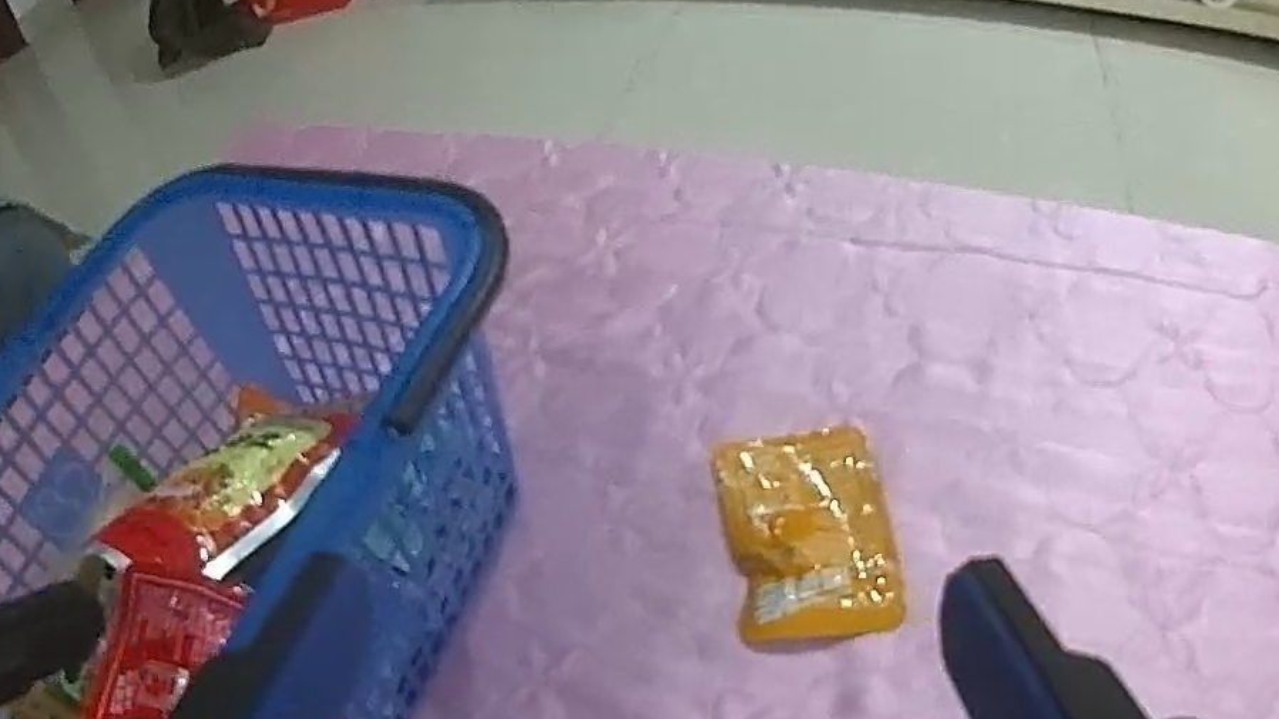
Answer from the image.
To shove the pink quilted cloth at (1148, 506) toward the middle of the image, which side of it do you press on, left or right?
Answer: right
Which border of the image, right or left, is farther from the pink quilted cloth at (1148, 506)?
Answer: left
